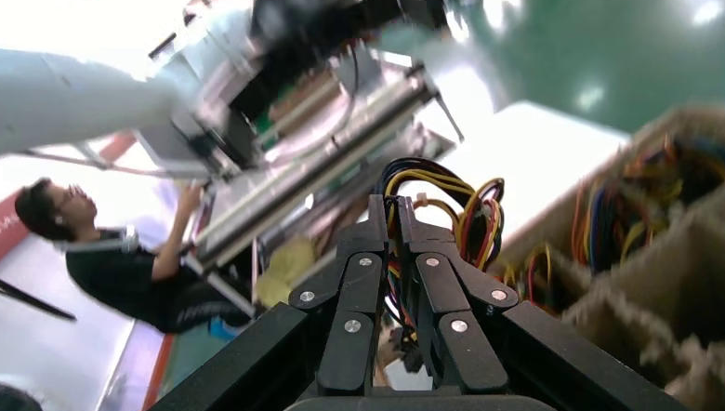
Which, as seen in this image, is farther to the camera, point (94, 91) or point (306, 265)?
point (306, 265)

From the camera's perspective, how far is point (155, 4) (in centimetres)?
510.8

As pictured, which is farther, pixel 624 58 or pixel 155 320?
pixel 624 58

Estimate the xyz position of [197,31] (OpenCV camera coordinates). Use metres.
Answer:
(-0.213, -0.224, 0.519)

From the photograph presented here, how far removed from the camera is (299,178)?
4.767ft

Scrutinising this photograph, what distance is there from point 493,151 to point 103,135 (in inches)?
35.52

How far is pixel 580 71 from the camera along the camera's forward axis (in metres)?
2.39

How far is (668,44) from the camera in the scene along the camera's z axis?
2.08m

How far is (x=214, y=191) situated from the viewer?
1978 millimetres

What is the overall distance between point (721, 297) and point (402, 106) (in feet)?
3.84

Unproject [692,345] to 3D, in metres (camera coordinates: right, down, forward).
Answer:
(0.217, 0.092, 0.263)

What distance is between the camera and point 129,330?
9.795 feet

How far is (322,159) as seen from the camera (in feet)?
4.74

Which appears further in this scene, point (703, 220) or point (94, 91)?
point (94, 91)

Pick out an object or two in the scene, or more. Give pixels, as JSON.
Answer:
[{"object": "person", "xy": [124, 257]}]

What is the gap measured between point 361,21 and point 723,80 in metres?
2.16

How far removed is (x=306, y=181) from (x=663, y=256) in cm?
121.9

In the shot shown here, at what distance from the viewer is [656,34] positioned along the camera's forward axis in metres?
2.20
